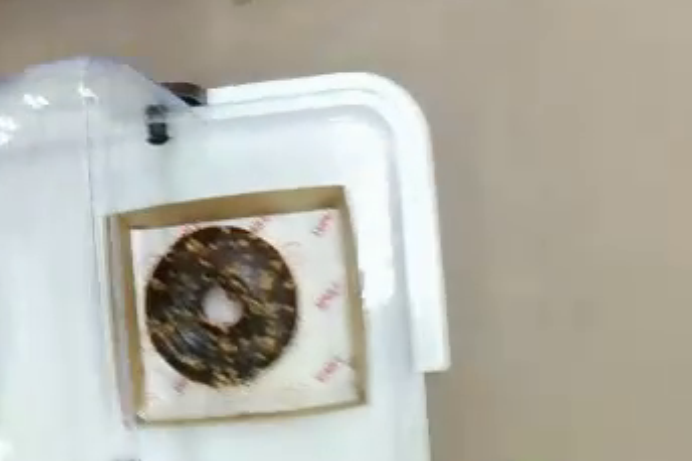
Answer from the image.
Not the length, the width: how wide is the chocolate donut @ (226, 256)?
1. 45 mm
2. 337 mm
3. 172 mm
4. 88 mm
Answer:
4.
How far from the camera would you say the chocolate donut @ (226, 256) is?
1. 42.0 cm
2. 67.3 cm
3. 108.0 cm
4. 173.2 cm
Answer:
1.
